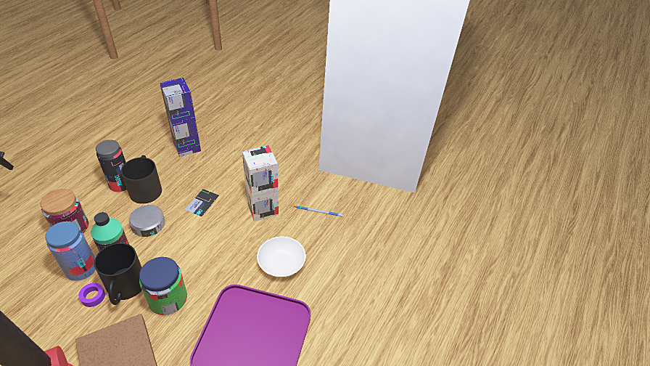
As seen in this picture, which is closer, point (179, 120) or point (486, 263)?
point (486, 263)

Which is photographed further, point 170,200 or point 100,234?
point 170,200

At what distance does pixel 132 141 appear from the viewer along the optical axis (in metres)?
1.466

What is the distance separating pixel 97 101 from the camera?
1590 mm

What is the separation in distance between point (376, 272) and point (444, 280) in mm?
167

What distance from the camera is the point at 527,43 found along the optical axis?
6.617ft

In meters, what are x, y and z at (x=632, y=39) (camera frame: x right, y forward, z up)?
(1.347, 2.096, 0.627)

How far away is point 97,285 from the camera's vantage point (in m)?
1.100

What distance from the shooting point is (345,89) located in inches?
47.24

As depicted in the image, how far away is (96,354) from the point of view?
38.50 inches

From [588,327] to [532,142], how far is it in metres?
0.656

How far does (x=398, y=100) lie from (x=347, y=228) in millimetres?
360

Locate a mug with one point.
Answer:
(116, 263)

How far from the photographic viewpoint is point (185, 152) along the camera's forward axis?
1429 millimetres

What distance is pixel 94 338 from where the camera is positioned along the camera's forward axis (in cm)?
100.0

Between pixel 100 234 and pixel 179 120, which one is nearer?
pixel 100 234

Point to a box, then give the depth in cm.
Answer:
(180, 116), 133.5 cm

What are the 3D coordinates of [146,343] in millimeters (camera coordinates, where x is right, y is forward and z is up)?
(-371, 1000, -334)

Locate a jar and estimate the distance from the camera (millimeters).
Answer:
[63, 208], 1134 millimeters

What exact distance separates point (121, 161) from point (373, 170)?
681 mm
